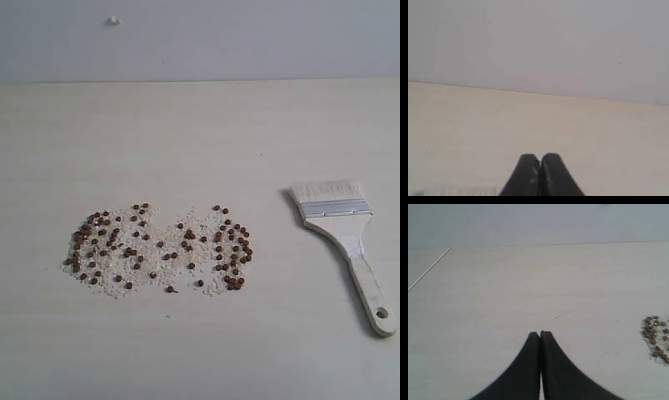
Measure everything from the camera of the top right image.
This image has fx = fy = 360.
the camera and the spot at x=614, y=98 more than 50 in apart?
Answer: Nope.
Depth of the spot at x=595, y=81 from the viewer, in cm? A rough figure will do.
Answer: It's 69 cm away.
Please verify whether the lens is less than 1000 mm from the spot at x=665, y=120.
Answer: Yep.
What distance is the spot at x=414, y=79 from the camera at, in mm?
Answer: Looks like 728 mm.
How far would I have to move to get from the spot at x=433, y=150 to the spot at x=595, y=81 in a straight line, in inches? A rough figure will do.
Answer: Estimated: 13 in.
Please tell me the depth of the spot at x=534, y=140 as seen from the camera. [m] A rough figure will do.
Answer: It's roughly 0.55 m from the lens.
